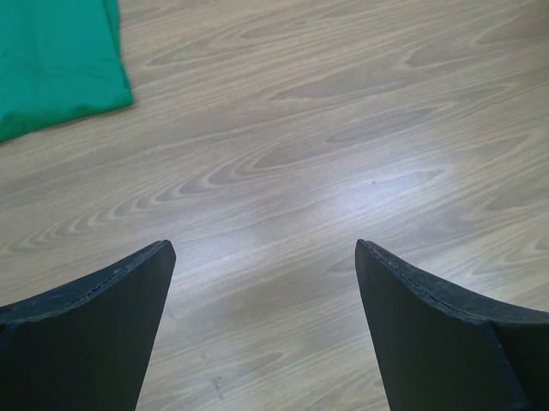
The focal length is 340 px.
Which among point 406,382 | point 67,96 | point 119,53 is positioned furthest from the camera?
point 119,53

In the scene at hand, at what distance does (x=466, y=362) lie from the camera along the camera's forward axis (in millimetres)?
65

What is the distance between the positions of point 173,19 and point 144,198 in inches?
9.26

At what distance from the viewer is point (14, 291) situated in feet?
1.175

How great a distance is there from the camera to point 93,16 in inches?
15.57

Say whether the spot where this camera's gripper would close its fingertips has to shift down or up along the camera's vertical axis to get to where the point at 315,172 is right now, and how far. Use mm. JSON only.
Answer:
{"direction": "up", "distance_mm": 62}

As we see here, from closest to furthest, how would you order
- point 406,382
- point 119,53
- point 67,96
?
point 406,382 → point 67,96 → point 119,53

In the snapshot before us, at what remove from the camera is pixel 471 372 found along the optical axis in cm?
6.4

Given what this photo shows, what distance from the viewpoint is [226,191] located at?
39.4cm

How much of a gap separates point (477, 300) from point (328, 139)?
1.153 ft

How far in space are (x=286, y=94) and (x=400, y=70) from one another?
156mm

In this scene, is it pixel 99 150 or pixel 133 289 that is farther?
pixel 99 150

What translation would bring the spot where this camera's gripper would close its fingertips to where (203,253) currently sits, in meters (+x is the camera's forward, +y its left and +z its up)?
(0.231, 0.077, -0.032)

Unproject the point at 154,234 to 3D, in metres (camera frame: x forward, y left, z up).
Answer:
(0.379, 0.138, -0.027)

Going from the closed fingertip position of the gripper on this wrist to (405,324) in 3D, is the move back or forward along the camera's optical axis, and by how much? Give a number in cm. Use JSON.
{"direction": "back", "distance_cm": 5.5}

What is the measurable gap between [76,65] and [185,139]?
0.147 m

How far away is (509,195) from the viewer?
0.421 meters

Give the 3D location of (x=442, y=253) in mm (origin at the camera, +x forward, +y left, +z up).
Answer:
(402, -199, -52)

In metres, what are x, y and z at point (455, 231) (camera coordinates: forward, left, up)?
(0.407, -0.218, -0.026)

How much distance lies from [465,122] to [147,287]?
450 mm

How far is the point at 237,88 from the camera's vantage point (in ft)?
1.365

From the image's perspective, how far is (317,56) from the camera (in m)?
0.432

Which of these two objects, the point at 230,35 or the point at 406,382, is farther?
the point at 230,35

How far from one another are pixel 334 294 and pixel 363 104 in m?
0.239

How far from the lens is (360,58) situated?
437 mm

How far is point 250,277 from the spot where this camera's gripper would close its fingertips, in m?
0.239

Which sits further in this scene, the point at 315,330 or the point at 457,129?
the point at 457,129
